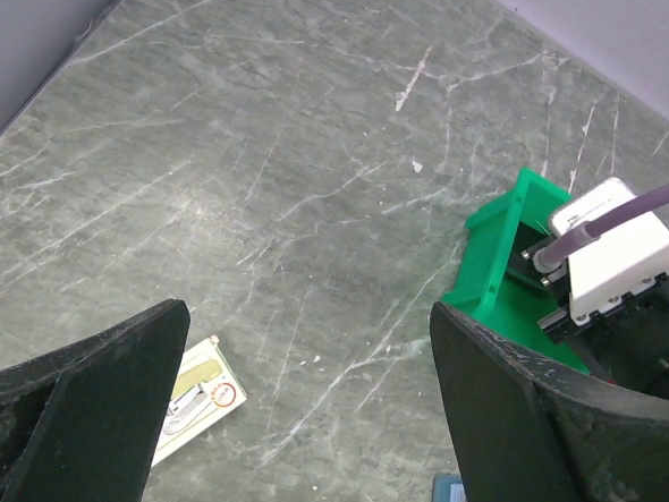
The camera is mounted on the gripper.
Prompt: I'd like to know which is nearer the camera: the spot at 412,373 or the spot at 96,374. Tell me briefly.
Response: Pretty sure it's the spot at 96,374.

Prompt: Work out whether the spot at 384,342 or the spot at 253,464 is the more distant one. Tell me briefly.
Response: The spot at 384,342, I'd say.

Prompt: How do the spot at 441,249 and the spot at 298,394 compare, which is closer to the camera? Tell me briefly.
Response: That's the spot at 298,394.

